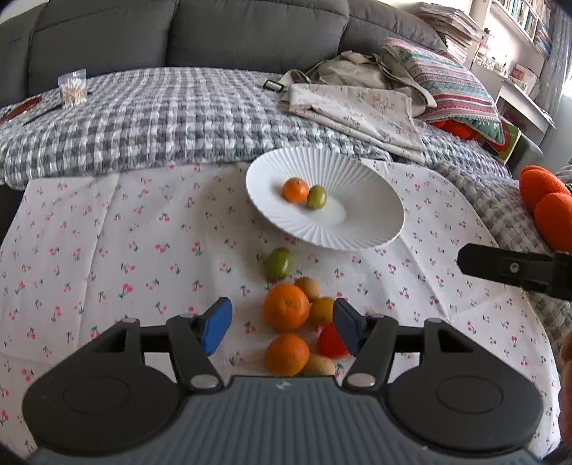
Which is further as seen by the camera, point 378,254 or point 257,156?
point 257,156

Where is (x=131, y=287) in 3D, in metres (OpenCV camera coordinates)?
(-0.155, 0.048, 0.241)

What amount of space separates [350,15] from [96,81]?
891 millimetres

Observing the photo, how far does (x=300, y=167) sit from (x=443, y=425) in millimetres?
384

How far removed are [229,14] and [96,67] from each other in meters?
0.47

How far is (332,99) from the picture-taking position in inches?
22.14

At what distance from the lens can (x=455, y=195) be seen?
16.84 inches

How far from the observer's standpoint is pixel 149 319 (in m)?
0.22

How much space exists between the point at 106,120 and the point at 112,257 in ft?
0.84

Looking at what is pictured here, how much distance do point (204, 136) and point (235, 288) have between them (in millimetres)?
255

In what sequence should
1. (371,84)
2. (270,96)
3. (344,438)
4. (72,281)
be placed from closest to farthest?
(344,438) → (72,281) → (270,96) → (371,84)

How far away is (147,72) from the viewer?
59.3 cm

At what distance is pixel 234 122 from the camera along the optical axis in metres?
0.41

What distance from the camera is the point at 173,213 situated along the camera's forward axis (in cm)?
31.7

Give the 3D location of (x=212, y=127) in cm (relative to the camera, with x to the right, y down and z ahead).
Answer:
(-11.2, -18.1, 39.0)

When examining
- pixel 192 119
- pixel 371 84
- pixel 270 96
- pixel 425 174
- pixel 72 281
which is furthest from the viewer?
pixel 371 84

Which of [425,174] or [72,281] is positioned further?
[425,174]

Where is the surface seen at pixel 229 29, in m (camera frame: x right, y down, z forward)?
(-0.167, -0.666, 0.632)

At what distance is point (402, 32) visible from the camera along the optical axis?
74.5 cm

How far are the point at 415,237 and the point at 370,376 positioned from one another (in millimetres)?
353

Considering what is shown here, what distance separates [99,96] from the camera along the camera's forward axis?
423 mm

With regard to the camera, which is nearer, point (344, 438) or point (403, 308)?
point (344, 438)

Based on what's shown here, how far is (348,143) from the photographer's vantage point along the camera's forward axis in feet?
1.51
